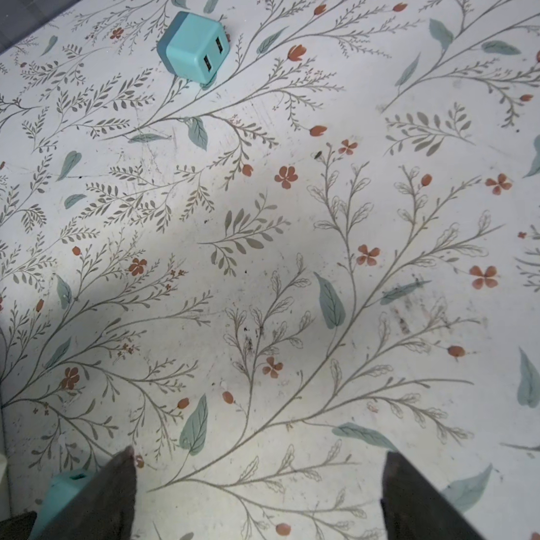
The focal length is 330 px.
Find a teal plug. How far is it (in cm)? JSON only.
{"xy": [193, 47], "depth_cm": 26.0}
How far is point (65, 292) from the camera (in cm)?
26.3
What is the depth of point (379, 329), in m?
0.189
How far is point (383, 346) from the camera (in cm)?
18.6
